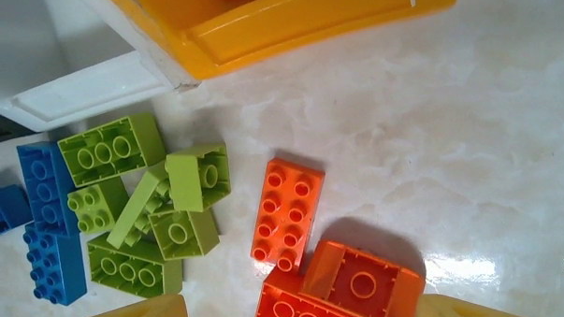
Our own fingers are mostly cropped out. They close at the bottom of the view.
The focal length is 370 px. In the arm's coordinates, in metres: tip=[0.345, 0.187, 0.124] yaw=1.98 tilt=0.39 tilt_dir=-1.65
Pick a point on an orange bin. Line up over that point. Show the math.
Orange bin: pixel (309, 10)
Spot straight below the gripper: (374, 184)
Gap right in the picture ≈ -0.023 m
Gap up in the picture ≈ 0.083 m
Picture right, in the arm's axes = (cos(yaw), sin(yaw)) = (cos(1.98), sin(1.98)) = (-0.398, 0.917)
Picture up, in the arm's axes = (-sin(yaw), cos(yaw)) = (-0.917, -0.398)
Move = gap right · picture right + gap up · picture up = -0.023 · (-0.398, 0.917) + 0.083 · (-0.917, -0.398) = (-0.067, -0.054) m
Target = tip + move = (0.345, 0.187) + (-0.067, -0.054) = (0.278, 0.133) m
Distance to move = √((-0.067)² + (-0.054)²) = 0.086 m
Lined up already (within 0.02 m)? 0.086 ≥ 0.02, so no
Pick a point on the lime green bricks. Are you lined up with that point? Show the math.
Lime green bricks: pixel (140, 193)
Spot straight below the gripper: (374, 184)
Gap right in the picture ≈ -0.127 m
Gap up in the picture ≈ -0.007 m
Picture right, in the arm's axes = (cos(yaw), sin(yaw)) = (cos(1.98), sin(1.98)) = (-0.398, 0.917)
Picture up, in the arm's axes = (-sin(yaw), cos(yaw)) = (-0.917, -0.398)
Move = gap right · picture right + gap up · picture up = -0.127 · (-0.398, 0.917) + (-0.007) · (-0.917, -0.398) = (0.057, -0.114) m
Target = tip + move = (0.345, 0.187) + (0.057, -0.114) = (0.402, 0.073) m
Distance to move = √(0.057² + (-0.114)²) = 0.127 m
Lined up (within 0.02 m)? 0.127 ≥ 0.02, so no
